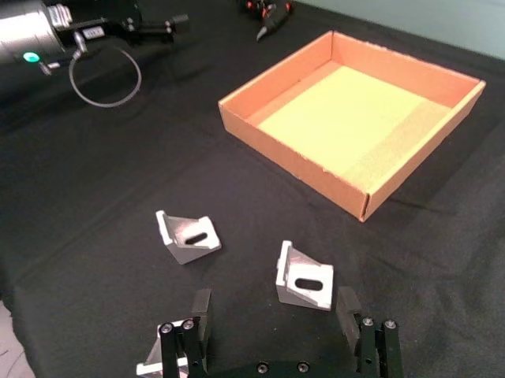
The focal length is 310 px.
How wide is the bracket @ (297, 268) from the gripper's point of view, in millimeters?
37 millimeters.
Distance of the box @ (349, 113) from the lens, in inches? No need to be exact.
15 inches.
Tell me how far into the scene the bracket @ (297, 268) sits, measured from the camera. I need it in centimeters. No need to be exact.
25 centimeters.
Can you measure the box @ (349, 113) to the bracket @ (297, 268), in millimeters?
211 millimeters.
